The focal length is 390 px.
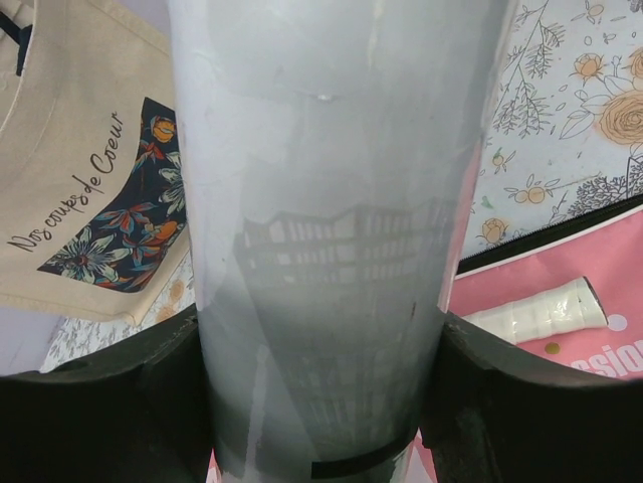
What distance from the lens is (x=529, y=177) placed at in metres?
0.292

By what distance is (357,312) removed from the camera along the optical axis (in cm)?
7.2

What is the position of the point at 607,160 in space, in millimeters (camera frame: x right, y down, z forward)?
(196, -58, 266)

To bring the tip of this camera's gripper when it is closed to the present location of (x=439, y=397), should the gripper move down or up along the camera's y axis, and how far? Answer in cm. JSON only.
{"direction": "down", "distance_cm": 2.1}

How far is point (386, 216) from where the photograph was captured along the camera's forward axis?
65 millimetres

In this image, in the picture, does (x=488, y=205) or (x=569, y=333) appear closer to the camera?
(x=569, y=333)

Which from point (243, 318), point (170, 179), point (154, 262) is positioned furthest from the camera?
point (154, 262)

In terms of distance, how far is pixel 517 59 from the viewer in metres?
0.321

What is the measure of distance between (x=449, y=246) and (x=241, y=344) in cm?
4.6

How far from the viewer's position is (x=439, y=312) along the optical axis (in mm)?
88

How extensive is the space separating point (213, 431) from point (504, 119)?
31.2 centimetres

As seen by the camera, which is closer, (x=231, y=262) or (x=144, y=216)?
(x=231, y=262)

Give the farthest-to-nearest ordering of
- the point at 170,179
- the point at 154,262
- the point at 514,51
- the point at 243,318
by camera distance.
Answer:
the point at 154,262, the point at 170,179, the point at 514,51, the point at 243,318

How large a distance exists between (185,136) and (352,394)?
0.197ft

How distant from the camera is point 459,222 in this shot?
0.249 ft

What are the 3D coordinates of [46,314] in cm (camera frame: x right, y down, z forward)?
(-45.9, 11.5, 64.3)

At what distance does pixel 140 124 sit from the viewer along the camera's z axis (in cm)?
36.0

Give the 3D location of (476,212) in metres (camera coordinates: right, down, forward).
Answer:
(0.122, -0.026, 0.309)

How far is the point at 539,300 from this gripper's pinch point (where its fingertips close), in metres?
0.163

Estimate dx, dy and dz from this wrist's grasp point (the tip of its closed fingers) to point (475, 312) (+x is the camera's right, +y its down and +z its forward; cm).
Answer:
(11.0, 2.8, 12.6)

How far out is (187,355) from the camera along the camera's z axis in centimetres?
9.6

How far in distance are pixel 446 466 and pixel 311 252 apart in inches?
2.76

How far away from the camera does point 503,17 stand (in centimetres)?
6.0

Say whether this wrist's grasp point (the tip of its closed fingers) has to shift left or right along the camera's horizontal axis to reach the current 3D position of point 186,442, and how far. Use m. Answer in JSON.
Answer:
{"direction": "left", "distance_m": 0.032}

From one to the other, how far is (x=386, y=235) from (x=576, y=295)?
0.212 m

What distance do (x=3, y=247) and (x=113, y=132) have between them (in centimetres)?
14.9

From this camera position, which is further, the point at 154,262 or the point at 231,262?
the point at 154,262
